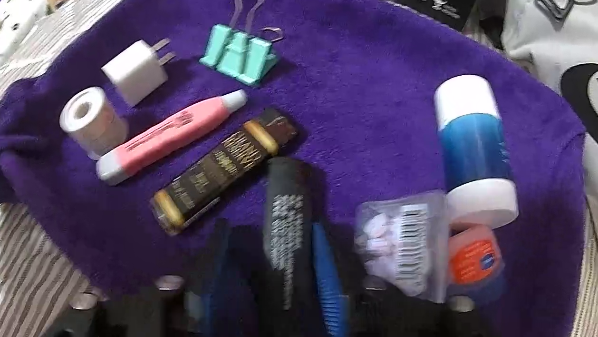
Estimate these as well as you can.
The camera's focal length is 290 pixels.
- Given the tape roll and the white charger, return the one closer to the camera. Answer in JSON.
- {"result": "tape roll"}
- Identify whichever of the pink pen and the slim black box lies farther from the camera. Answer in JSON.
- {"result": "pink pen"}
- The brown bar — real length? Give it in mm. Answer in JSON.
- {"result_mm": 79}
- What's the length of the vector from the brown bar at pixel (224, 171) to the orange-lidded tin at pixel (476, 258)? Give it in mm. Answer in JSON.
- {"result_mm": 120}
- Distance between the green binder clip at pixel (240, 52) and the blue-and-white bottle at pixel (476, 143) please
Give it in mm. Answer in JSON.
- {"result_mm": 134}
